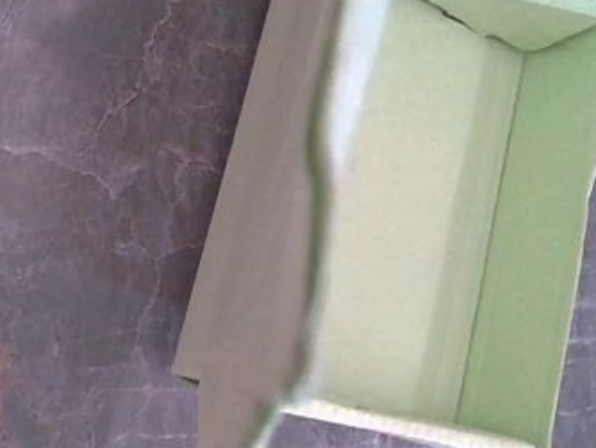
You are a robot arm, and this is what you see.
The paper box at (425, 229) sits ten inches from the camera.
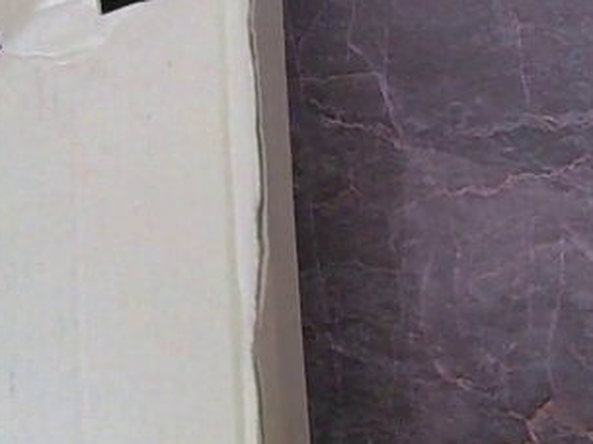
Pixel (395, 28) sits six inches from the camera.
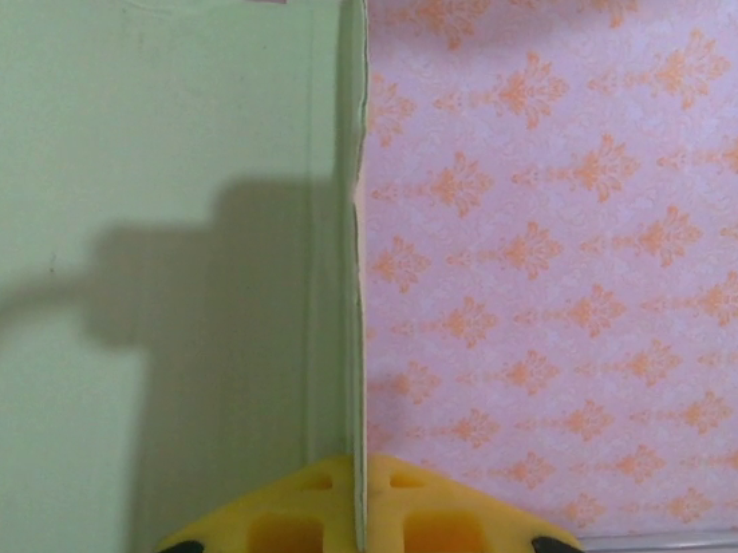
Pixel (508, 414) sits twenty-three inches from the camera.
